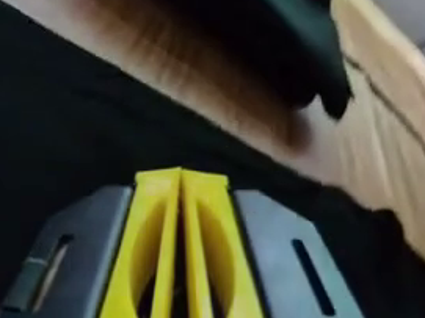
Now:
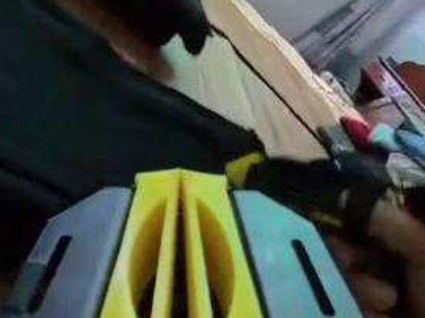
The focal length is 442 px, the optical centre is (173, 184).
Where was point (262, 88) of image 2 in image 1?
[395, 124]
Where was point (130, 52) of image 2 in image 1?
[267, 117]
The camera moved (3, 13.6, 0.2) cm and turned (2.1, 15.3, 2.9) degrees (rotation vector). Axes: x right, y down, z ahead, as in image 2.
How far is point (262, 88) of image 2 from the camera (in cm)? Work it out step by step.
In image 1: (395, 124)
Lens distortion: too large to triangulate
Depth by eye ≈ 125.2 cm
